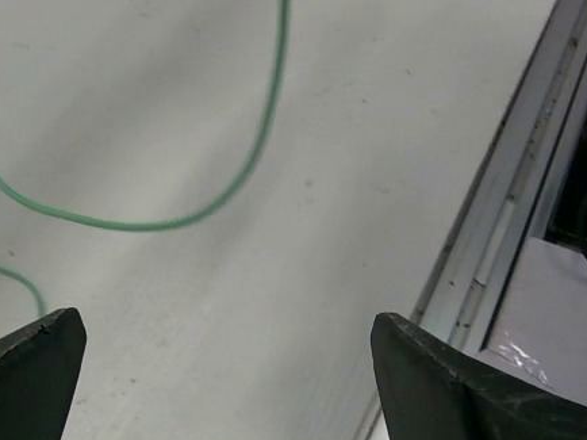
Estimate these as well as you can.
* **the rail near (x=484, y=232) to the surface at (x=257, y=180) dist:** 16.7 centimetres.
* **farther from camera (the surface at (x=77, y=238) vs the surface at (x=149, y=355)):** The surface at (x=77, y=238).
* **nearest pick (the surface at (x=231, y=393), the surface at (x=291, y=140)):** The surface at (x=231, y=393).
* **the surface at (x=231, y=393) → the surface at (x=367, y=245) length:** 13.6 centimetres.
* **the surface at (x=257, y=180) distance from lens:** 41.2 centimetres.
